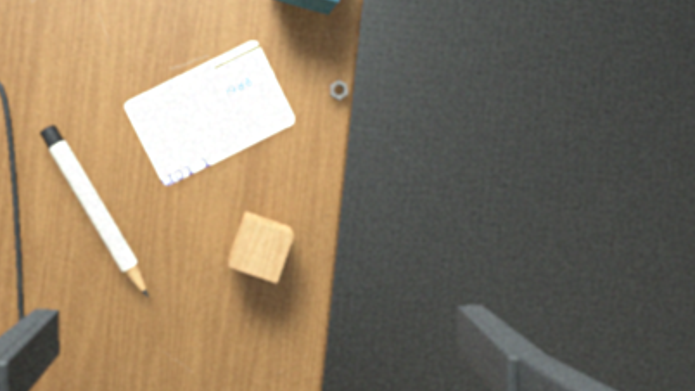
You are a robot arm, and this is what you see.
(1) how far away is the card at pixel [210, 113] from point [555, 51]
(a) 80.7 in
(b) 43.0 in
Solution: b
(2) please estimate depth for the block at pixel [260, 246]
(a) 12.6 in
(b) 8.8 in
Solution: a
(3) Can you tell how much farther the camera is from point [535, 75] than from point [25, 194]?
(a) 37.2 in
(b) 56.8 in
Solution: a
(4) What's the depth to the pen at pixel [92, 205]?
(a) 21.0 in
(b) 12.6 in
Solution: b
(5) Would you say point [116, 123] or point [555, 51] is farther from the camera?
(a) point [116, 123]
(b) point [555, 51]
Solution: b
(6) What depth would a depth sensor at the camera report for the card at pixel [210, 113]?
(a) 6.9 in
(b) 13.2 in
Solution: b
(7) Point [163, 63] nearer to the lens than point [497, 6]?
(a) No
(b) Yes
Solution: b
